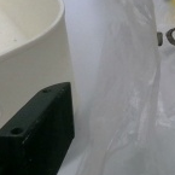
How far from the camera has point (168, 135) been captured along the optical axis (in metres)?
0.198

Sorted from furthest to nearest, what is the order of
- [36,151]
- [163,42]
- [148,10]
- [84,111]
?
[148,10], [163,42], [84,111], [36,151]

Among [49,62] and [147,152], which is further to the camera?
[147,152]

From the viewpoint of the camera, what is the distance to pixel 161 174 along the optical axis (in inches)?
7.05

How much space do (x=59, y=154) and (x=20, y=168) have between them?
2.2cm

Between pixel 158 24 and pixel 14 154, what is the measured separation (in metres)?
0.265

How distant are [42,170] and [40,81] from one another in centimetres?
9.2

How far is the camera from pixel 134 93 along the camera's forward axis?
0.762 feet

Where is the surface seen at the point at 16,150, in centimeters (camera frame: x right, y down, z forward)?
(-1.7, 1.6, 7.0)

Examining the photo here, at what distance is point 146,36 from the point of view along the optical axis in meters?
0.285

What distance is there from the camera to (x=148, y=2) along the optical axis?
33.0 cm

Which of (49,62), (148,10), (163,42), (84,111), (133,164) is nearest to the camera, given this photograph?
(49,62)

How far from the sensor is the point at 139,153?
192 mm

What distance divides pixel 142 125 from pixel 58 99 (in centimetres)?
13.3

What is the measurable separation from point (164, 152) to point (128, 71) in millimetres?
91

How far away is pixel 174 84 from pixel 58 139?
16.8cm

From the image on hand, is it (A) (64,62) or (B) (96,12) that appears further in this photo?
(B) (96,12)

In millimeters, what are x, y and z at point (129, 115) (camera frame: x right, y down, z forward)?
(36, 23, 218)

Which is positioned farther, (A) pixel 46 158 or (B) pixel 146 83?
(B) pixel 146 83

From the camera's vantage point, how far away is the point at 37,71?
15.9cm

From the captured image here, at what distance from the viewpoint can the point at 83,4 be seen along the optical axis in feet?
1.156

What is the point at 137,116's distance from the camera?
0.215 meters

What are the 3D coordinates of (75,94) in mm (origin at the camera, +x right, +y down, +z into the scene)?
(-9, 6, 215)
